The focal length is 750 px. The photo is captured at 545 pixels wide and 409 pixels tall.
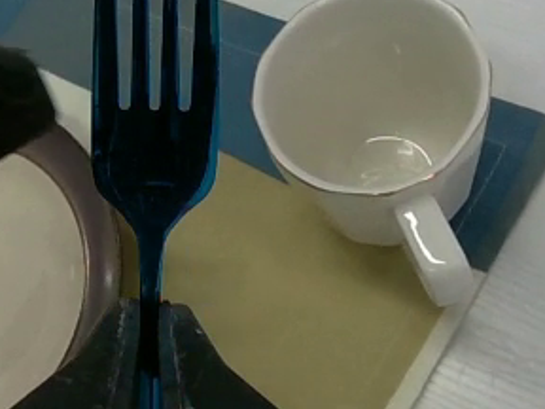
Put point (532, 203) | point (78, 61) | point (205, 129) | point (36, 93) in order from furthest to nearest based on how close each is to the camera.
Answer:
point (78, 61) > point (532, 203) > point (205, 129) > point (36, 93)

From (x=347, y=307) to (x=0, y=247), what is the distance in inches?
7.62

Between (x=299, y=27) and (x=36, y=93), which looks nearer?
(x=36, y=93)

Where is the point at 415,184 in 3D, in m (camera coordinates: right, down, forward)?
(0.047, -0.007, 0.263)

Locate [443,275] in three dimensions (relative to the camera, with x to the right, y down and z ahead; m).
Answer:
(0.057, 0.024, 0.266)

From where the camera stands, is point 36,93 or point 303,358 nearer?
point 36,93

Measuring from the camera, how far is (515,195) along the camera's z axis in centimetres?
36.4

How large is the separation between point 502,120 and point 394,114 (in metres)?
0.064

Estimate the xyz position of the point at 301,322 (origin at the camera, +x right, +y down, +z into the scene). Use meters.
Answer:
(0.013, 0.057, 0.366)

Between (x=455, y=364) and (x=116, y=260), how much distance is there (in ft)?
0.544

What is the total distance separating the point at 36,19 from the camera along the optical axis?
45.9cm

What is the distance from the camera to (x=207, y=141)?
0.140 metres

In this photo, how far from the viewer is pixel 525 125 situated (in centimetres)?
37.2

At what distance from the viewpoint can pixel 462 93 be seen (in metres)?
0.287

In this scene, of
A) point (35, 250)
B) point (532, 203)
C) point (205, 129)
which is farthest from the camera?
point (35, 250)

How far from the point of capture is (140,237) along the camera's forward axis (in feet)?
0.458

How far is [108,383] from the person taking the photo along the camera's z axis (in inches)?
3.77

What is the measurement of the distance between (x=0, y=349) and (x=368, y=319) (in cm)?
19.4

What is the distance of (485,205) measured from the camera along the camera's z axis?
1.197 ft

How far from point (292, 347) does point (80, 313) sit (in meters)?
0.110

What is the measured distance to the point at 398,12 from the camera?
0.289 metres

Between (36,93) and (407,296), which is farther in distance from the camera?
(407,296)

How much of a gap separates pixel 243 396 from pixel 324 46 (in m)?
0.226
